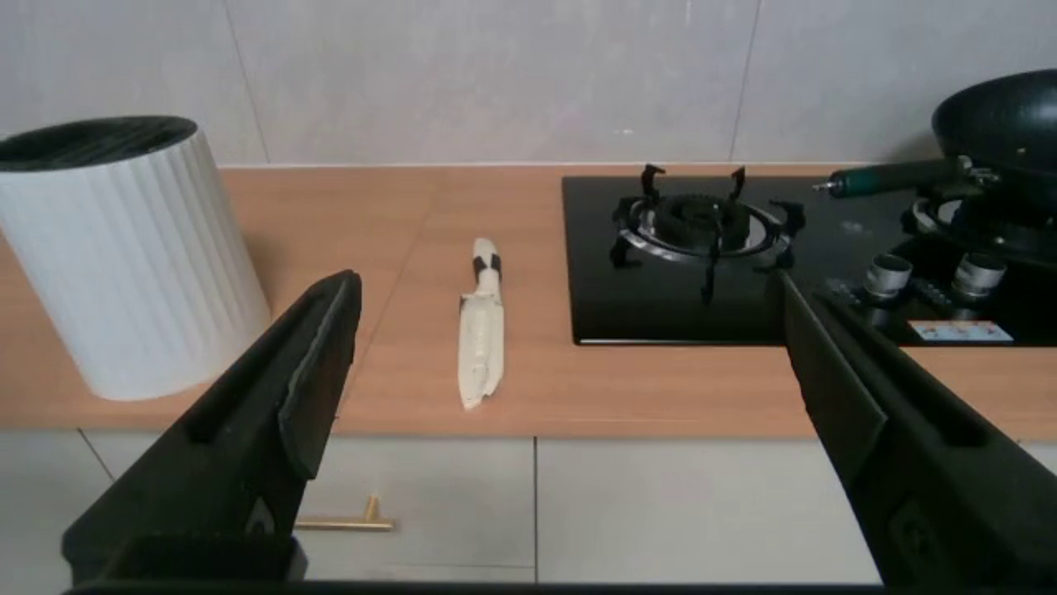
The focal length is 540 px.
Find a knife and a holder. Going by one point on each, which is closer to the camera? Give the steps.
Knife: at (479, 331), depth: about 51.4 cm
Holder: at (124, 255), depth: about 38.9 cm
Compare the depths: 38.9 < 51.4
Closer: holder
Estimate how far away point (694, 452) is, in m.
0.494
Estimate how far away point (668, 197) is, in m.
0.728
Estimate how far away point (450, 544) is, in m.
0.596
